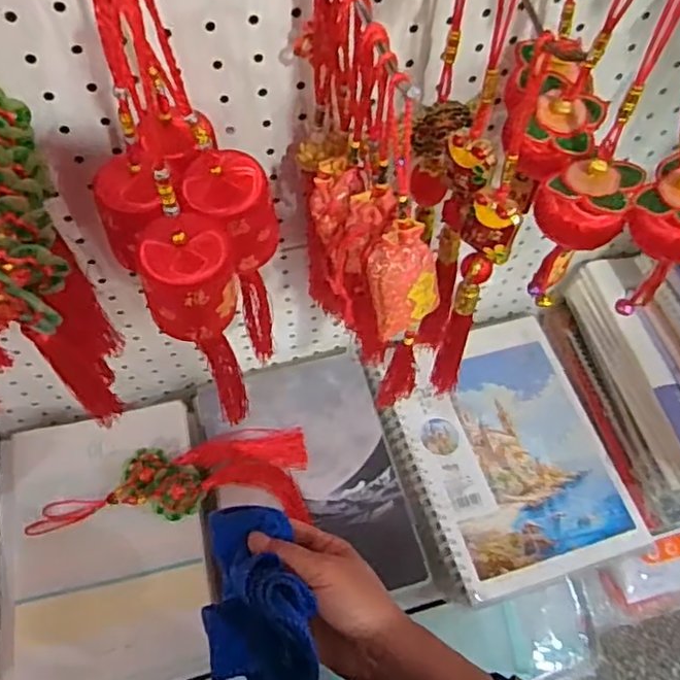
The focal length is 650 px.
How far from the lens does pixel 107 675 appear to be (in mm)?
578

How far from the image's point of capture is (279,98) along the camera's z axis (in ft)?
1.424

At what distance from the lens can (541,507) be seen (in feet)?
2.204

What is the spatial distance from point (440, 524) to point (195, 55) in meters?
0.473

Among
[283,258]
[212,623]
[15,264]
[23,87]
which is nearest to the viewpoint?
[15,264]

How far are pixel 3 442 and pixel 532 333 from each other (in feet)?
1.926

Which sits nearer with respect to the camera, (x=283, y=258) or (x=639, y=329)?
(x=283, y=258)

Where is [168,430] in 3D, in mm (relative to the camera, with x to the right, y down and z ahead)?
(-178, 94, 675)

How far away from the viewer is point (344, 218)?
389 mm

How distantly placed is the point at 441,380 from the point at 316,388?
0.167 m

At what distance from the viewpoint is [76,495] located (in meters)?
0.643

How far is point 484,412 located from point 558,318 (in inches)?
6.81

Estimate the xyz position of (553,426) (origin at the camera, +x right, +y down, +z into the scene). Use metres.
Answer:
(0.237, 0.095, 0.720)

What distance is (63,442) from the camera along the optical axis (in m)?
0.666

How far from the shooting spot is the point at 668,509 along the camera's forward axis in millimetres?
669

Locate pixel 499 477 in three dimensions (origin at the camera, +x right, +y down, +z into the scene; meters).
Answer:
(0.167, 0.144, 0.681)

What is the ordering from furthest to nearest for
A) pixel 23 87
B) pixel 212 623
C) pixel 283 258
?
pixel 283 258 > pixel 212 623 > pixel 23 87

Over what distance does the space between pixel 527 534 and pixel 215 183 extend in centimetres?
47.9

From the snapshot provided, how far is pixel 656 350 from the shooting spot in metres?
0.671

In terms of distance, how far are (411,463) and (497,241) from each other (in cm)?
33.3

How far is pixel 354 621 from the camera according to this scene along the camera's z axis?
42.6 cm

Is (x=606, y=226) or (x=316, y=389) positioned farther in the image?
(x=316, y=389)

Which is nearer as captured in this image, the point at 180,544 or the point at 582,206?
the point at 582,206
